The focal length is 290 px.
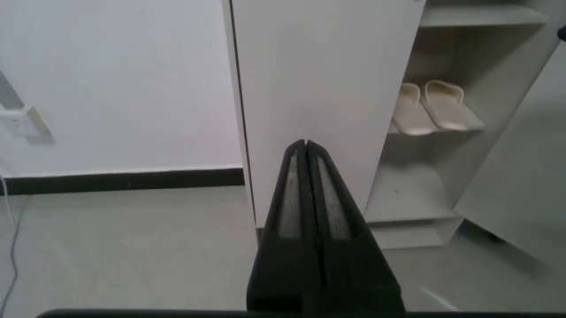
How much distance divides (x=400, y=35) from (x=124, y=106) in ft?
2.479

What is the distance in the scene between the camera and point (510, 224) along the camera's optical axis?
69.3cm

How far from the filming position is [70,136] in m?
0.893

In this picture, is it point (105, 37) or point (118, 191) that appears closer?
point (105, 37)

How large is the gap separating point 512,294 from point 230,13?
1.000 meters

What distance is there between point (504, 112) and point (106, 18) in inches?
36.64

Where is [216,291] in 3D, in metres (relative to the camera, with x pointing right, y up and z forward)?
(-0.185, -0.361, 0.806)

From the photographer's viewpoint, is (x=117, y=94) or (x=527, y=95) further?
(x=117, y=94)

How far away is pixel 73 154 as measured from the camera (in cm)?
93.9

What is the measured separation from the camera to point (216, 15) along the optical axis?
691 millimetres

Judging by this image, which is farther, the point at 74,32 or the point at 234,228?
the point at 234,228

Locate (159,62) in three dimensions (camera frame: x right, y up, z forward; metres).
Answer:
(-0.324, 0.266, 0.761)

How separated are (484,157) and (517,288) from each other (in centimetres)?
43.5

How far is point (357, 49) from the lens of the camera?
0.453m

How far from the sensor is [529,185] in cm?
62.2

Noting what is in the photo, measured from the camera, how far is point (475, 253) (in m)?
0.888

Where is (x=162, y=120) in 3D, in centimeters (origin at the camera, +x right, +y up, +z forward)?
(-36.6, 12.9, 88.0)

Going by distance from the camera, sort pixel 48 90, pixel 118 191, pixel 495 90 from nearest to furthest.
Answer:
pixel 495 90 → pixel 48 90 → pixel 118 191

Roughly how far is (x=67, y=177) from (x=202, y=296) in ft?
2.095

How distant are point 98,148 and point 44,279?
40.7cm

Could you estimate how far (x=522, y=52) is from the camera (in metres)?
0.569

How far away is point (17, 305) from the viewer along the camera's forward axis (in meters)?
0.782

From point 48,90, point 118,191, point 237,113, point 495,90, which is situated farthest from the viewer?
point 118,191
